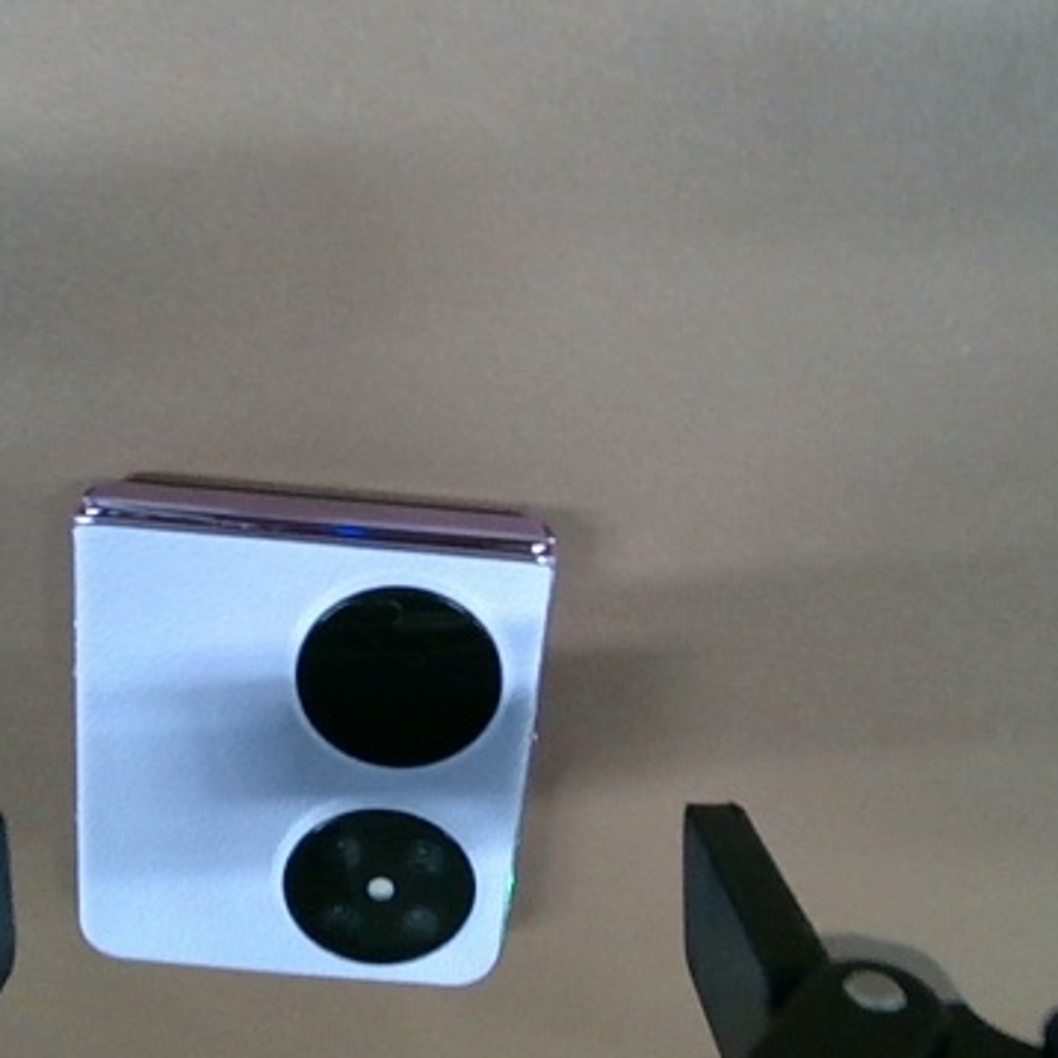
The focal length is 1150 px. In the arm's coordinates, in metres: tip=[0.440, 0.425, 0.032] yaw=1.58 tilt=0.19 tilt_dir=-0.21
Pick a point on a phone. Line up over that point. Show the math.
Phone: pixel (305, 731)
Spot straight below the gripper: (356, 774)
Error right in the picture ≈ -0.008 m
Error up in the picture ≈ 0.008 m
Picture right, in the arm's axes = (cos(yaw), sin(yaw)) = (cos(1.58), sin(1.58)) = (-0.009, 1.000)
Picture up, in the arm's axes = (-sin(yaw), cos(yaw)) = (-1.000, -0.009)
Move = error right × picture right + error up × picture up = -0.008 × (-0.009, 1.000) + 0.008 × (-1.000, -0.009) = (-0.008, -0.008) m
Target = tip + move = (0.440, 0.425) + (-0.008, -0.008) = (0.432, 0.417) m
Length of the move = √((-0.008)² + (-0.008)²) = 0.011 m
Lined up before the move (within 0.02 m)? 0.011 < 0.02, so yes
